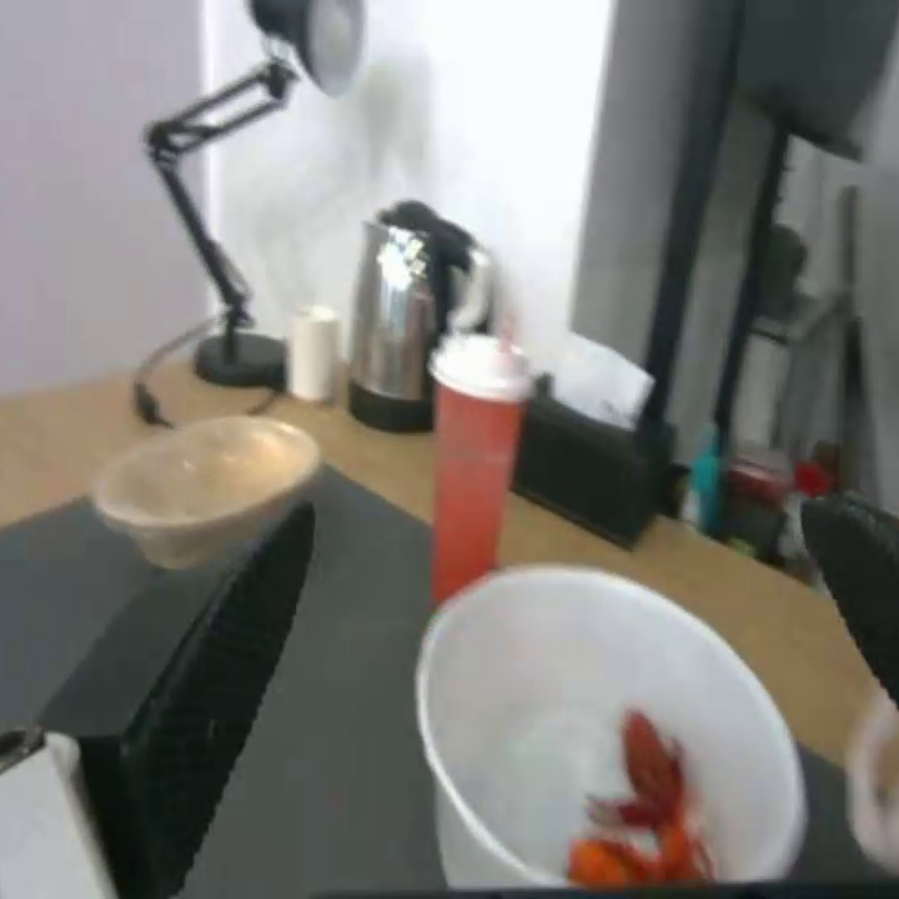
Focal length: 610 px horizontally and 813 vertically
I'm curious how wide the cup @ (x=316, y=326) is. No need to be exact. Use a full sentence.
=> The width across the cup @ (x=316, y=326) works out to 0.07 meters.
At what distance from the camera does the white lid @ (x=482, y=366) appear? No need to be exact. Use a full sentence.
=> From the lens, the white lid @ (x=482, y=366) is about 0.51 meters away.
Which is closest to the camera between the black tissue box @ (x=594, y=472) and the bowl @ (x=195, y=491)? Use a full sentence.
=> For the black tissue box @ (x=594, y=472) versus the bowl @ (x=195, y=491), closer to the camera is the bowl.
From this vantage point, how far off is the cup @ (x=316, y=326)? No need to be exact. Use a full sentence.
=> The camera's distance to the cup @ (x=316, y=326) comes out to 0.87 meters.
